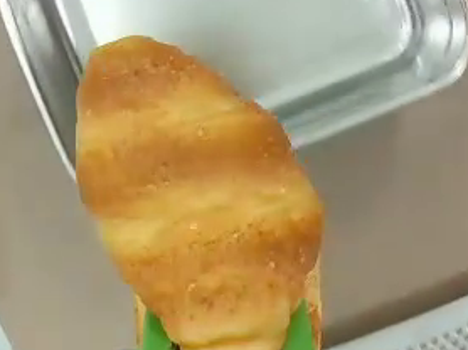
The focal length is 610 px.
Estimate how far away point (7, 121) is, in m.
0.301
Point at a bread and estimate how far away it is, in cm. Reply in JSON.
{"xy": [196, 187], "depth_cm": 11.5}
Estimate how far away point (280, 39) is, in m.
0.294
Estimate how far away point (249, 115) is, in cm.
12.0
